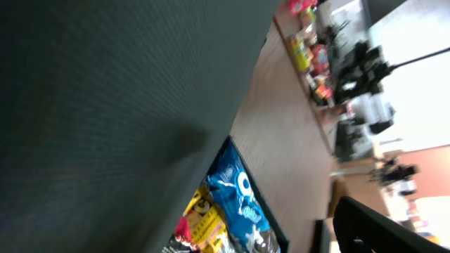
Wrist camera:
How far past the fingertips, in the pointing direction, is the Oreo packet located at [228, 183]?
10.4 cm

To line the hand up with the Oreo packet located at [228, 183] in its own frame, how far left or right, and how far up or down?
right: 0.3 cm, down: 7.4 cm

